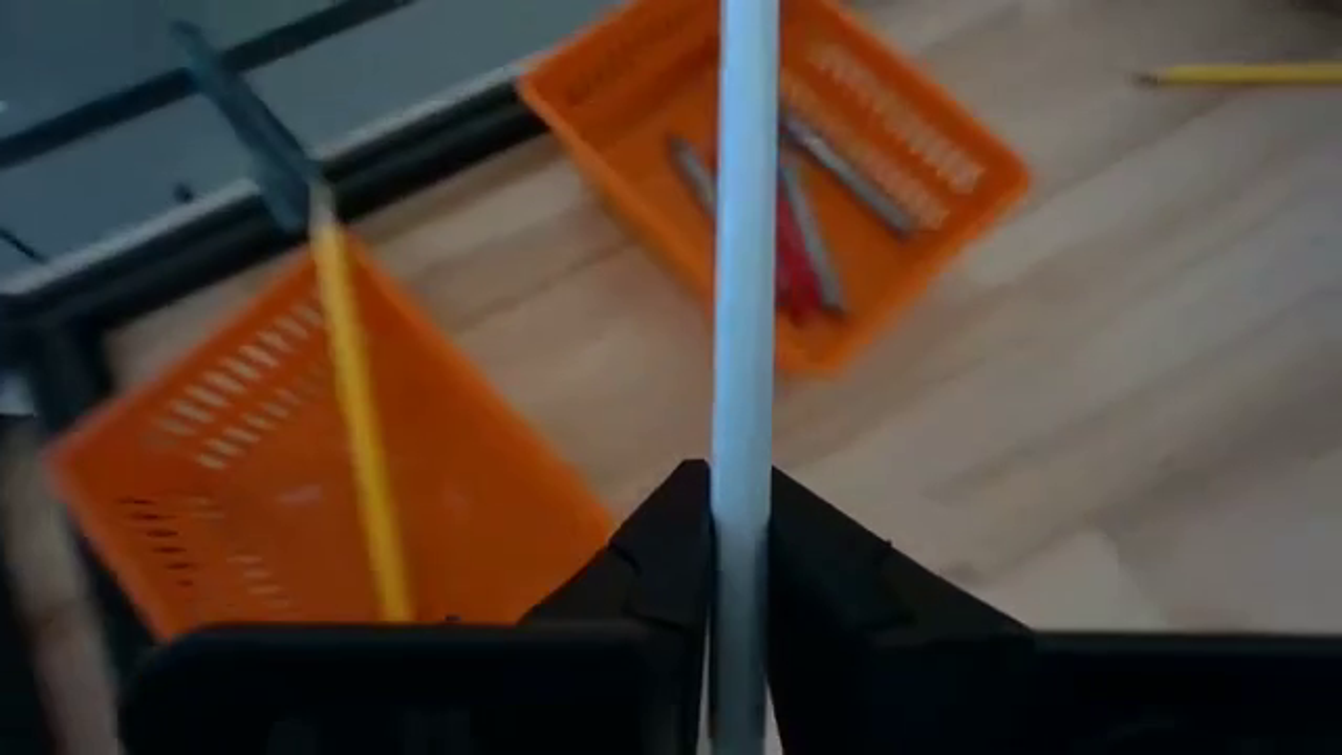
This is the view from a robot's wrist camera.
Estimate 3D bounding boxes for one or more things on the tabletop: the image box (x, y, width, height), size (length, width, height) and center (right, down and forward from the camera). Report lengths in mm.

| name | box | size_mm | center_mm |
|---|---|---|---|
| yellow pencil | [308, 185, 103, 436] | [133, 11, 64] | [-101, 13, 231] |

